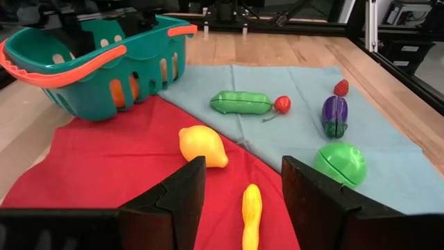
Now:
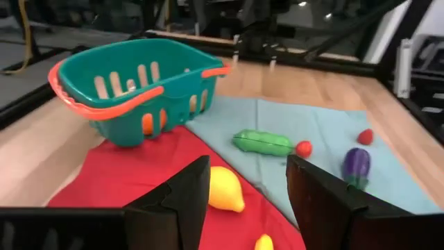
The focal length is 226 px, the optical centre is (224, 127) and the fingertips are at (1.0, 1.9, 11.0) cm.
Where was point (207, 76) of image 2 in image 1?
[174, 34]
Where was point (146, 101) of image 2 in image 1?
[109, 63]
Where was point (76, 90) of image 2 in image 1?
[27, 61]
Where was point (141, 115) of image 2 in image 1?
[107, 82]
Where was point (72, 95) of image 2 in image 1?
[23, 67]
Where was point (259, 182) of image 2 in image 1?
[241, 139]
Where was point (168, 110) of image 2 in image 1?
[138, 76]
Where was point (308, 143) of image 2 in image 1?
[286, 98]
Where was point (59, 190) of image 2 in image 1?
[26, 172]
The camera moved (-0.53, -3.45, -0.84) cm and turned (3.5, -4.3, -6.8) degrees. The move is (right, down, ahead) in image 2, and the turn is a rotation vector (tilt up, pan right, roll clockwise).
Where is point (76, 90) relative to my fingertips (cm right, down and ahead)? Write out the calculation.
Match in image 1: (27, 61)
Lens distortion: small
With the camera's turn undone = (27, 61) rotated by (-3.5, 4.3, 6.8) degrees = (66, 59)
Shift in y = 59 − 90 = -31 px
Pixels from centre = 59 − 127 = -68 px
Depth = (focal length × move down − pixels from centre × move ahead) / shift = (226 × (-3.45) − (-68) × (-0.84)) / (-31) = (-779.7 − 57.12) / (-31) = -836.82 / (-31) = 27.0 cm
Right of the camera ≈ -17.9 cm
Down from the camera ≈ -4.5 cm
Offset = (right, down, depth) − fingertips = (-17.9, -4.5, 27.0) − (1.0, 1.9, 11.0) = (-18.9, -6.4, 16.0) cm
Would the fingertips close on that exact spot? no
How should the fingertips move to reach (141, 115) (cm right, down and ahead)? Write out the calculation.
Match in image 1: (107, 82)
Lens distortion: small
With the camera's turn undone = (107, 82) rotated by (-3.5, 4.3, 6.8) degrees = (134, 86)
Shift in y = 86 − 115 = -29 px
Pixels from centre = 86 − 127 = -41 px
Depth = (focal length × move down − pixels from centre × move ahead) / shift = (226 × (-3.45) − (-41) × (-0.84)) / (-29) = (-779.7 − 34.44) / (-29) = -814.14 / (-29) = 28.1 cm
Right of the camera = (x − centre x) × depth / focal length = (141 − 224) × 28.1 / 226 = -10.3 cm
Down from the camera = (y − centre y) × depth / focal length = (115 − 127) × 28.1 / 226 = -1.5 cm
Offset = (right, down, depth) − fingertips = (-10.3, -1.5, 28.1) − (1.0, 1.9, 11.0) = (-11.3, -3.4, 17.1) cm
Would the fingertips close on that exact spot? no
